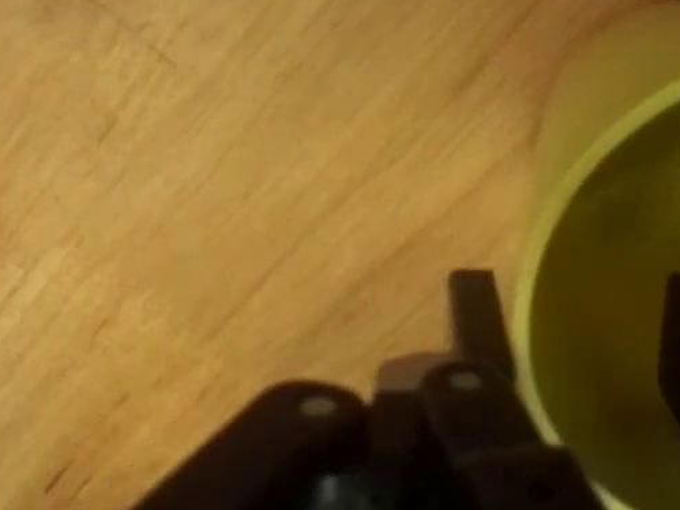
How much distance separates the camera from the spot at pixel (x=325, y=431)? 11.5 cm
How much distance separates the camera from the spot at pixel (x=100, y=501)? 26.4 cm
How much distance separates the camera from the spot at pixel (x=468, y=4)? 19.8 cm
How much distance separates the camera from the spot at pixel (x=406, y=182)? 21.6 cm
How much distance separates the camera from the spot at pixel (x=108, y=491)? 26.2 cm
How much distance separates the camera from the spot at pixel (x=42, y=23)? 21.1 cm
